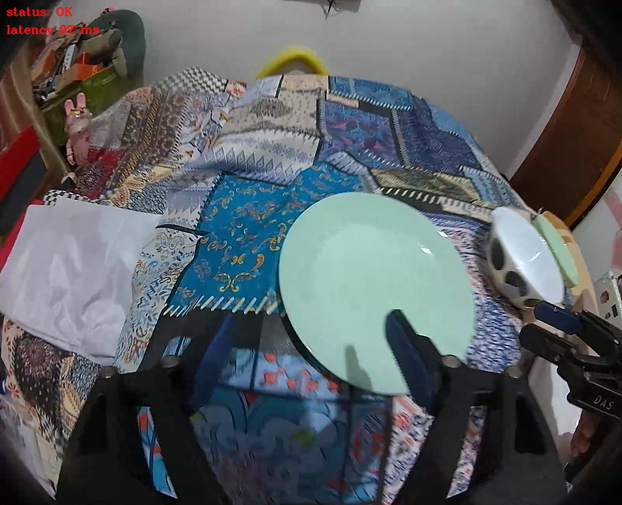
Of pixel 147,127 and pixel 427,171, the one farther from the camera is pixel 147,127.
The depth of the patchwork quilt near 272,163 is 37.8 cm.
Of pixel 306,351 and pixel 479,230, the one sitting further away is pixel 479,230.
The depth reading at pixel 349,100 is 52.8 cm.
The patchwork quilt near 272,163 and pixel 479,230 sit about 33.0 cm from each other.
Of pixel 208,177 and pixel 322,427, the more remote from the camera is pixel 208,177.
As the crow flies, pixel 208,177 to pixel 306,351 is 31.5 cm.
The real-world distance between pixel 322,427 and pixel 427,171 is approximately 45.8 cm.
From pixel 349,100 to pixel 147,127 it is 56.3 cm.
